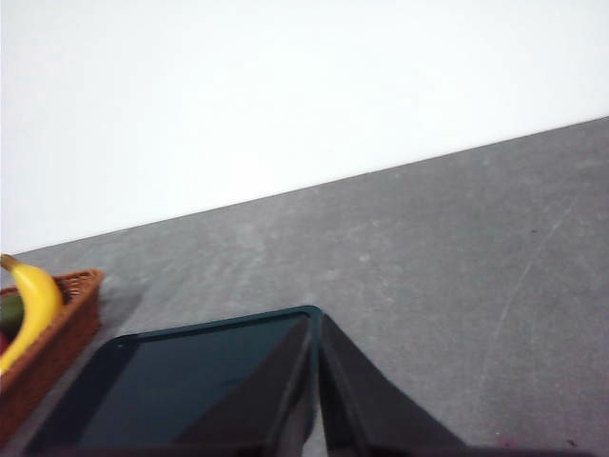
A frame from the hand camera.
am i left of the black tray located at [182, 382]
nope
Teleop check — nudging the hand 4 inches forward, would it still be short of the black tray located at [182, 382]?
yep
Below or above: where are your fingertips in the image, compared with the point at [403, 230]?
below
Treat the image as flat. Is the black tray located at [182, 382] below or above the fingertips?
below
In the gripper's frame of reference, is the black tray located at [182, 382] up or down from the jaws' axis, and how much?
8.4 inches down
